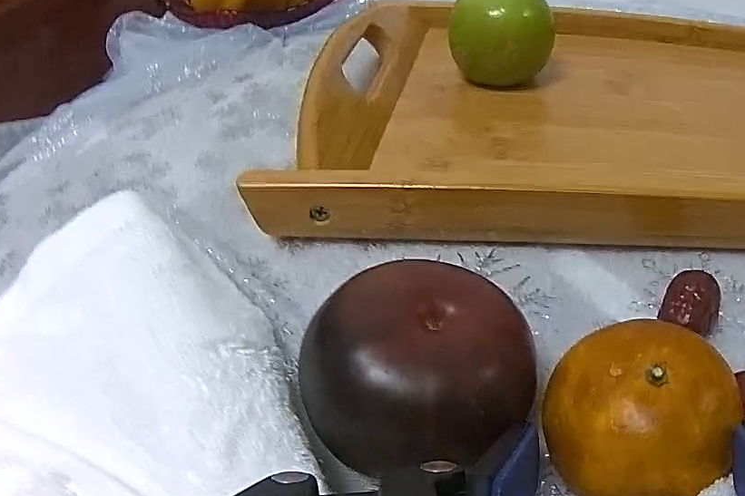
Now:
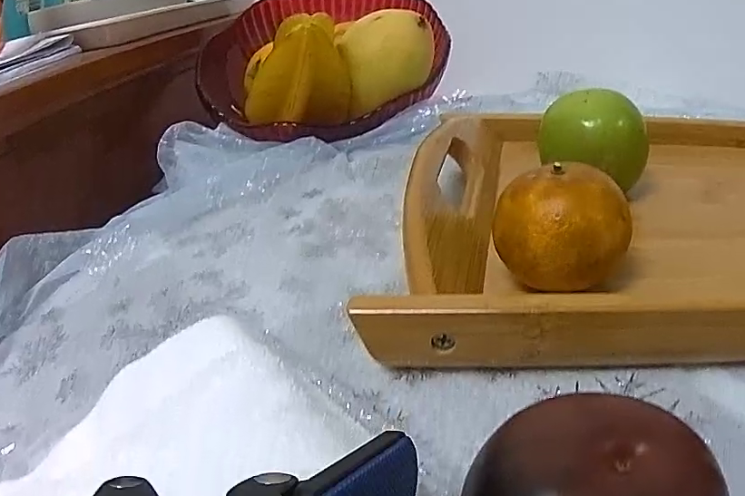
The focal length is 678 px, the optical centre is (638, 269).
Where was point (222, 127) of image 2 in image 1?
[168, 16]
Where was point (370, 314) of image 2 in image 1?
[255, 187]
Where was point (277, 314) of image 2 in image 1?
[189, 190]
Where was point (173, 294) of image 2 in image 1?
[104, 175]
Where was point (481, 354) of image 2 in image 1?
[354, 226]
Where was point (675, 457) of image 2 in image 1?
[483, 321]
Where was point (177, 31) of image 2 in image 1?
out of view
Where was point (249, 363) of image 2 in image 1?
[142, 231]
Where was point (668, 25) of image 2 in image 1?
out of view
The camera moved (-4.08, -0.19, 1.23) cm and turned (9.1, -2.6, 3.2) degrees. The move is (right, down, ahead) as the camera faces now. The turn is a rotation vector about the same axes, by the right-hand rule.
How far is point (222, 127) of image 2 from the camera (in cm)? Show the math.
Match in image 1: (168, 16)
Lens distortion: too large to triangulate
Depth by eye ≈ 43.9 cm
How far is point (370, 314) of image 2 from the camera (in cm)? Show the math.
Match in image 1: (255, 187)
Lens distortion: too large to triangulate
Depth by eye ≈ 21.3 cm
